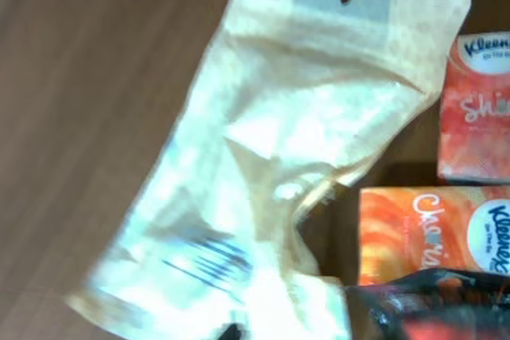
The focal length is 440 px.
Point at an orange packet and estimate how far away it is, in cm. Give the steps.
Location: (430, 226)
Edge pixels: (440, 188), (442, 267)
Span in the image = sqrt((442 - 440)^2 + (267 - 188)^2) = 79 px
True span: about 3.7 cm
Depth = focal length * true span / span in the image = 440 * 3.7 / 79 = 20.6 cm
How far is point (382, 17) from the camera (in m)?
0.242
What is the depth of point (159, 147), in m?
0.274
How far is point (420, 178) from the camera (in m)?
0.234
